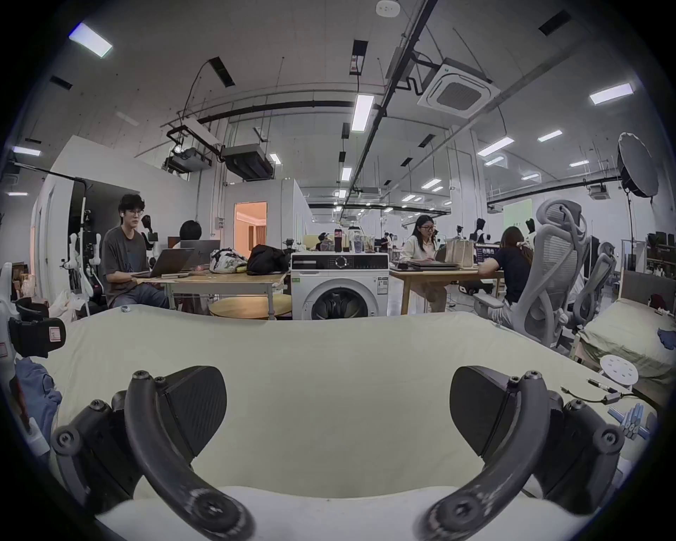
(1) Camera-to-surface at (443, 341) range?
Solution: 59 cm
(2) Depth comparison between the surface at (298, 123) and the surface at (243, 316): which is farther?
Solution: the surface at (298, 123)
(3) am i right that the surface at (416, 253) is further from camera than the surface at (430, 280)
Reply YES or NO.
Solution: YES
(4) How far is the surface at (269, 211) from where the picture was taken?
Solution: 568 cm
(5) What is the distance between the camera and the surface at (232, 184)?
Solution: 540 cm
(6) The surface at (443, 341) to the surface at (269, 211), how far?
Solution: 600 cm
